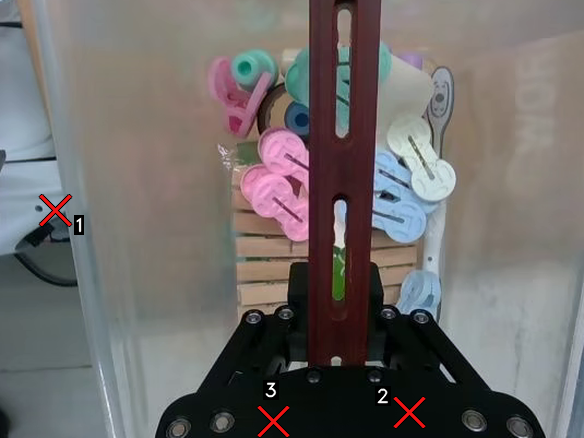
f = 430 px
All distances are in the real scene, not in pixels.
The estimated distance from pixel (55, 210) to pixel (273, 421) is 68.6 cm.
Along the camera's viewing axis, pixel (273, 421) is 11.0 cm out.
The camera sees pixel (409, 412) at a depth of 11.1 cm.
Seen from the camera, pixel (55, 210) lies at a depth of 68.4 cm.
